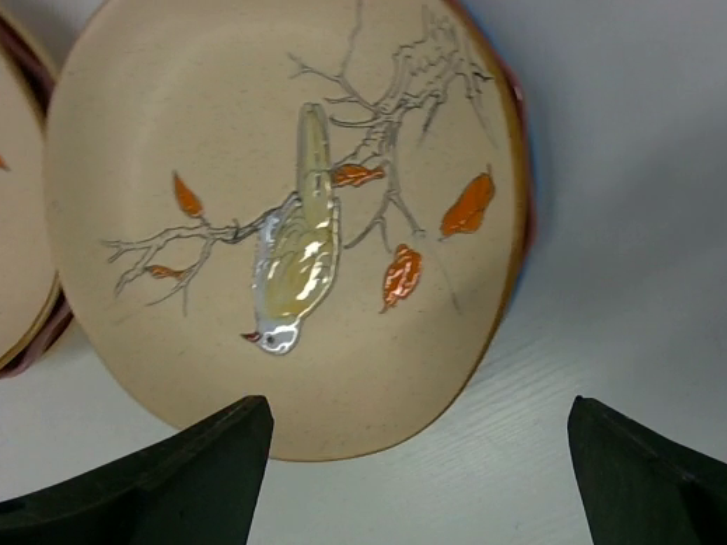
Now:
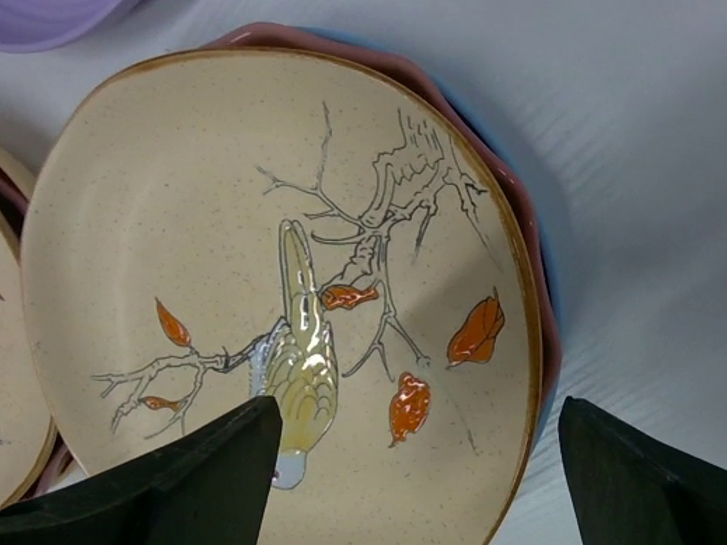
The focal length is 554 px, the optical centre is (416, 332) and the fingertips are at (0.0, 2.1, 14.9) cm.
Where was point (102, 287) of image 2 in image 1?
[124, 156]
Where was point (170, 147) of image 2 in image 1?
[209, 28]
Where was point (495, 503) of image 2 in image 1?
[473, 354]
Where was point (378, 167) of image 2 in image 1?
[398, 59]
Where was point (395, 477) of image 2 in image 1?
[383, 339]
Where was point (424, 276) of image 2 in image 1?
[427, 158]
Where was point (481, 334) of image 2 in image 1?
[472, 207]
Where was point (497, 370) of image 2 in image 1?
[484, 236]
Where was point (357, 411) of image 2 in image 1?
[354, 279]
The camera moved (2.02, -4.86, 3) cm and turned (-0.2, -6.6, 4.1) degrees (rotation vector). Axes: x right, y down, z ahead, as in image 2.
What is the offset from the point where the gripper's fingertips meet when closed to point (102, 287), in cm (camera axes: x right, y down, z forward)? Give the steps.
In image 1: (124, 156)
Lens distortion: small
Corrected for the turn = (124, 156) rotated by (0.2, 6.6, -4.1) degrees = (190, 181)
Disparity in y = 181 - 287 = -106 px
Pixels from centre = 181 - 332 = -151 px
Depth = (focal length × move down - pixels from centre × move ahead) / disparity = (554 × (-4.86) - (-151) × 3) / (-106) = (-2692.44 - (-453)) / (-106) = -2239.44 / (-106) = 21.1 cm
Right of the camera = (x - centre x) × depth / focal length = (102 - 416) × 21.1 / 554 = -12.0 cm
Down from the camera = (y - centre y) × depth / focal length = (287 - 332) × 21.1 / 554 = -1.7 cm
Offset = (right, down, depth) - fingertips = (-12.0, -1.7, 21.1) - (0.0, 2.1, 14.9) = (-12.0, -3.8, 6.2) cm
Between the fingers? no
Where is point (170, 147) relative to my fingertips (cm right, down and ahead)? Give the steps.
In image 1: (209, 28)
Lens distortion: small
Corrected for the turn = (209, 28) rotated by (0.2, 6.6, -4.1) degrees = (258, 50)
Disparity in y = 50 - 147 = -97 px
Pixels from centre = 50 - 332 = -282 px
Depth = (focal length × move down - pixels from centre × move ahead) / disparity = (554 × (-4.86) - (-282) × 3) / (-97) = (-2692.44 - (-846)) / (-97) = -1846.44 / (-97) = 19.0 cm
Right of the camera = (x - centre x) × depth / focal length = (170 - 416) × 19.0 / 554 = -8.4 cm
Down from the camera = (y - centre y) × depth / focal length = (147 - 332) × 19.0 / 554 = -6.3 cm
Offset = (right, down, depth) - fingertips = (-8.4, -6.3, 19.0) - (0.0, 2.1, 14.9) = (-8.4, -8.4, 4.1) cm
Between the fingers? no
